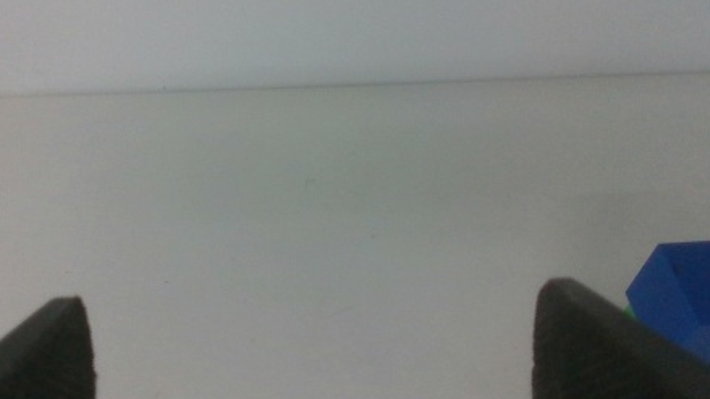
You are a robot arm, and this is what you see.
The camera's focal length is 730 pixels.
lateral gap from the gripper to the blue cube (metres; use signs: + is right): +0.20
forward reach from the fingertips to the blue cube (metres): 0.22
